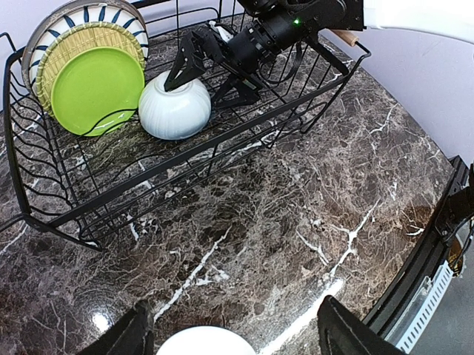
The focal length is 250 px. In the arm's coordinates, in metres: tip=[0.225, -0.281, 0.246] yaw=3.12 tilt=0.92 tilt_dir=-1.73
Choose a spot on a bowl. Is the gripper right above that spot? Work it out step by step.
Bowl: pixel (175, 115)
Where the gripper would land: (205, 305)
Error right in the image ≈ -0.052 m
Error up in the image ≈ 0.239 m
Image right, in the arm's axes = (cos(yaw), sin(yaw)) = (cos(3.12), sin(3.12)) = (-1.000, 0.022)
Image up, in the arm's axes = (-sin(yaw), cos(yaw)) = (-0.022, -1.000)
Move = error right × image right + error up × image up = -0.052 × (-1.000, 0.022) + 0.239 × (-0.022, -1.000) = (0.047, -0.240) m
Goal = tip + move = (0.225, -0.281) + (0.047, -0.240) = (0.272, -0.521) m
Distance to move = √(0.047² + (-0.240)²) = 0.245 m
Lined up (within 0.02 m)? 0.245 ≥ 0.02, so no
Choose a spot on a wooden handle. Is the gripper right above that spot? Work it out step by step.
Wooden handle: pixel (346, 36)
Where the gripper would land: (205, 305)
Error right in the image ≈ 0.171 m
Error up in the image ≈ 0.316 m
Image right, in the arm's axes = (cos(yaw), sin(yaw)) = (cos(3.12), sin(3.12)) = (-1.000, 0.022)
Image up, in the arm's axes = (-sin(yaw), cos(yaw)) = (-0.022, -1.000)
Move = error right × image right + error up × image up = 0.171 × (-1.000, 0.022) + 0.316 × (-0.022, -1.000) = (-0.178, -0.312) m
Goal = tip + move = (0.225, -0.281) + (-0.178, -0.312) = (0.047, -0.593) m
Distance to move = √((-0.178)² + (-0.312)²) = 0.359 m
Lined up (within 0.02 m)? 0.359 ≥ 0.02, so no
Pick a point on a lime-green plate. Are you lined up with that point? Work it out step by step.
Lime-green plate: pixel (101, 83)
Where the gripper would land: (205, 305)
Error right in the image ≈ -0.173 m
Error up in the image ≈ 0.287 m
Image right, in the arm's axes = (cos(yaw), sin(yaw)) = (cos(3.12), sin(3.12)) = (-1.000, 0.022)
Image up, in the arm's axes = (-sin(yaw), cos(yaw)) = (-0.022, -1.000)
Move = error right × image right + error up × image up = -0.173 × (-1.000, 0.022) + 0.287 × (-0.022, -1.000) = (0.167, -0.291) m
Goal = tip + move = (0.225, -0.281) + (0.167, -0.291) = (0.392, -0.572) m
Distance to move = √(0.167² + (-0.291)²) = 0.336 m
Lined up (within 0.02 m)? 0.336 ≥ 0.02, so no
